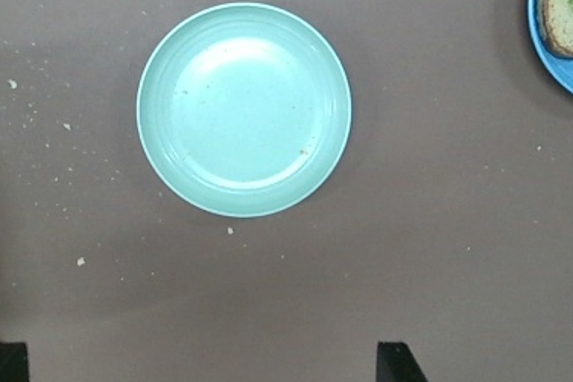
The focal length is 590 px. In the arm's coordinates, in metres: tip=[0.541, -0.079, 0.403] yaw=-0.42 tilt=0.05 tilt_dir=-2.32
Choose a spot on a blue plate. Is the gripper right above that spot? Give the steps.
Blue plate: pixel (245, 101)
Going straight down, the gripper lands at: (237, 141)
Error right in the image ~ 0.007 m
Error up in the image ~ 0.037 m
Image right, in the arm's axes = (cos(yaw), sin(yaw)) = (cos(-0.42), sin(-0.42)) = (0.913, -0.408)
Image up, in the arm's axes = (-sin(yaw), cos(yaw)) = (0.408, 0.913)
Move = error right * image right + error up * image up = 0.007 * (0.913, -0.408) + 0.037 * (0.408, 0.913) = (0.021, 0.031) m
Goal = tip + move = (0.541, -0.079) + (0.021, 0.031) = (0.562, -0.048) m
Distance to move = sqrt(0.021**2 + 0.031**2) = 0.037 m
Lined up (within 0.02 m)? 0.037 >= 0.02, so no
